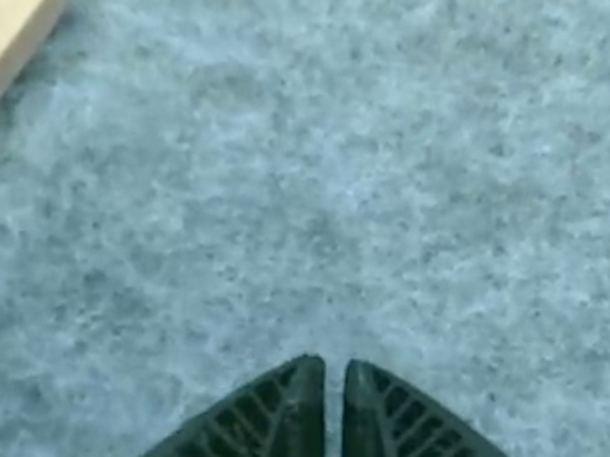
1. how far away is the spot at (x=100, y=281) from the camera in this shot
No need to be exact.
roughly 13 cm
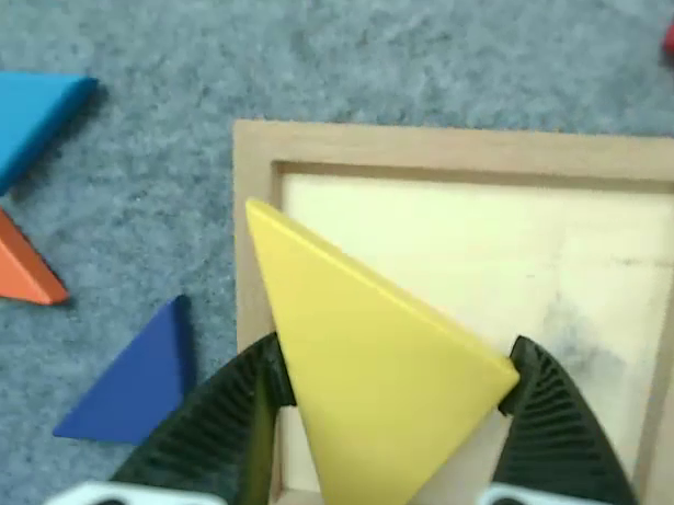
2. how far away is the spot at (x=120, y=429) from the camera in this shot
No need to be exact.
roughly 15 cm
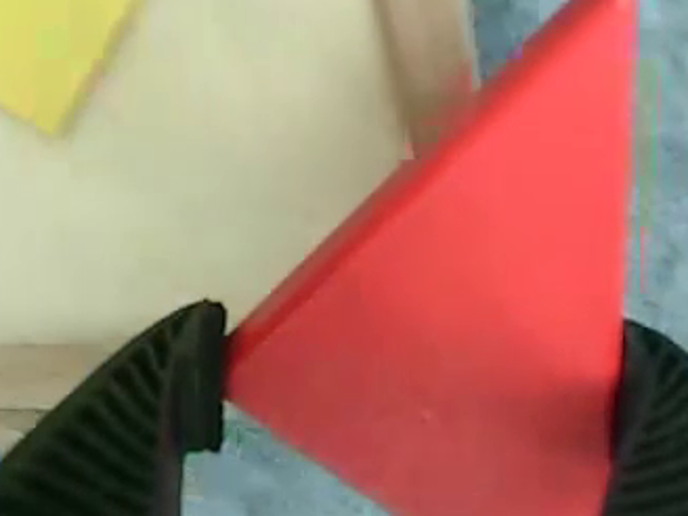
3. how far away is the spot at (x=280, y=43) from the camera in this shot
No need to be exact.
roughly 13 cm
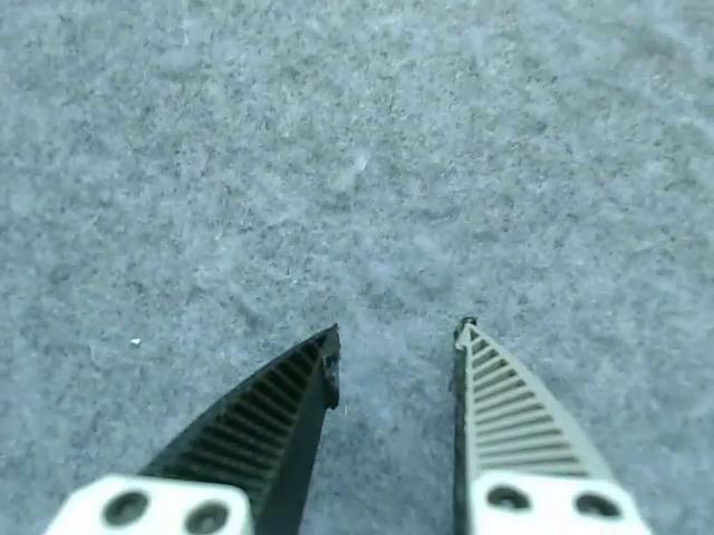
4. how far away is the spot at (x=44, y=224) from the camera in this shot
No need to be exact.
roughly 15 cm
